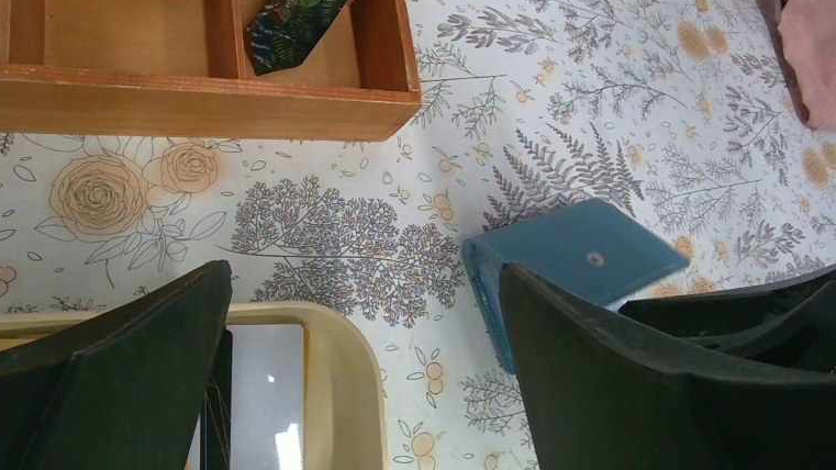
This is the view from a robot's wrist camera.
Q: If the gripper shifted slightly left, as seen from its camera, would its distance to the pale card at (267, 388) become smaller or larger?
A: smaller
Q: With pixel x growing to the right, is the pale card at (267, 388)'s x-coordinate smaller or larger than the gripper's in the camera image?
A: smaller
